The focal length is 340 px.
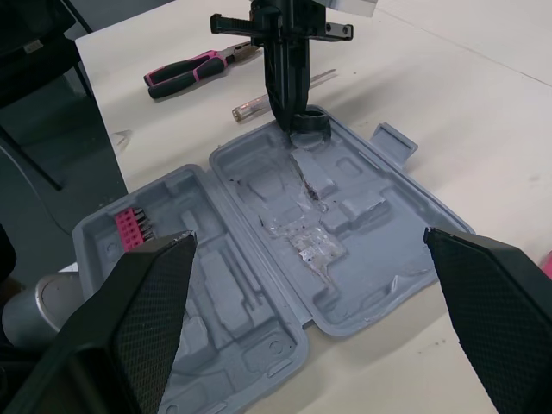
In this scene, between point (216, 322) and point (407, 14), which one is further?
point (407, 14)

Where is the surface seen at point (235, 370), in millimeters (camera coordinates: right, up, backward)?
(-25, -98, -202)

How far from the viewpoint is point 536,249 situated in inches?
9.15

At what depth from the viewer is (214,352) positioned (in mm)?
209

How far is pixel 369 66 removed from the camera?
1.319ft

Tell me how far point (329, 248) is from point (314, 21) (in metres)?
0.173

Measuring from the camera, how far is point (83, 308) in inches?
2.39

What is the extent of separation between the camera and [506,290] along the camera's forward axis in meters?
0.067

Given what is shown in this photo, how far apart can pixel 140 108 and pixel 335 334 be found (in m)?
0.366

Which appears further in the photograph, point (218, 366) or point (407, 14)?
point (407, 14)

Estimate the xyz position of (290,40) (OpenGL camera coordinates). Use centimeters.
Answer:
(1.0, 13.1, -26.1)

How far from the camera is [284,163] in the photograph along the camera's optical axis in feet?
0.998

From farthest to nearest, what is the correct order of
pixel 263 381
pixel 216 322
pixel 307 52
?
1. pixel 307 52
2. pixel 216 322
3. pixel 263 381

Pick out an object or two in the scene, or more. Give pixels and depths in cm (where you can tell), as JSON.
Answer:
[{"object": "pliers", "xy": [185, 69], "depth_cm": 44.5}, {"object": "clear-handled screwdriver", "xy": [259, 103]}]

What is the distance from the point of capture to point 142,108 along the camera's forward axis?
1.382 feet

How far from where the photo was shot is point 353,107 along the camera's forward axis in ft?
1.175

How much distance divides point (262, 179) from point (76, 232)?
0.163m

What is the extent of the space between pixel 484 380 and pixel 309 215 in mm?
193
